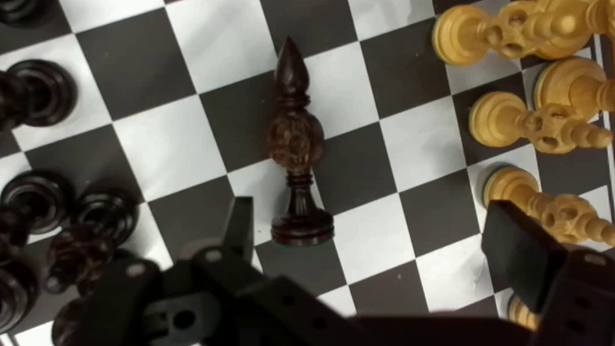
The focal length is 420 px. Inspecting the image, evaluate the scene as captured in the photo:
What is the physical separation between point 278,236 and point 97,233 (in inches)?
2.93

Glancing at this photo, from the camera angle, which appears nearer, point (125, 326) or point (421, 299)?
point (125, 326)

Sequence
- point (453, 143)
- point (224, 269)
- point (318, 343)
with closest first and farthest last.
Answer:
point (318, 343), point (224, 269), point (453, 143)

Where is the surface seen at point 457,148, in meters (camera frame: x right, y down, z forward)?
(0.078, -0.013, 0.224)

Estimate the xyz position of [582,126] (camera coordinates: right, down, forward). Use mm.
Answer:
(106, -18, 167)

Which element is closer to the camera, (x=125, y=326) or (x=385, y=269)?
(x=125, y=326)

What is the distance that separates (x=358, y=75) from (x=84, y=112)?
12.6 cm

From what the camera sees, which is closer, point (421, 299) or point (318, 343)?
point (318, 343)

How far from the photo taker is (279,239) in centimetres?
19.0

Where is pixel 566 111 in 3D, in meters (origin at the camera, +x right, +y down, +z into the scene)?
(0.104, -0.025, 0.174)

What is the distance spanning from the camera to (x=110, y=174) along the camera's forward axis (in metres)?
0.190

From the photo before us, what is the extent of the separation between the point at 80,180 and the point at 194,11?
0.300 ft

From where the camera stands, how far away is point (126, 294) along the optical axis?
9.6 cm

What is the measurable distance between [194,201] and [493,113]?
0.495 ft

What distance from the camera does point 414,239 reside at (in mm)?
231

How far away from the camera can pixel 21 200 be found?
0.171 meters

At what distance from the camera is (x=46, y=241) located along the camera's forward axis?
0.191 m

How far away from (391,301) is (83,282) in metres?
0.158

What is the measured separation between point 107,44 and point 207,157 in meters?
0.065

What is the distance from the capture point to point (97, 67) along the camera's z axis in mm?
180

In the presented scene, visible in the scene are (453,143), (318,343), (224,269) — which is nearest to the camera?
(318,343)

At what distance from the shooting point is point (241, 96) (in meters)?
0.195

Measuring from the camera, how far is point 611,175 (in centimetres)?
24.6
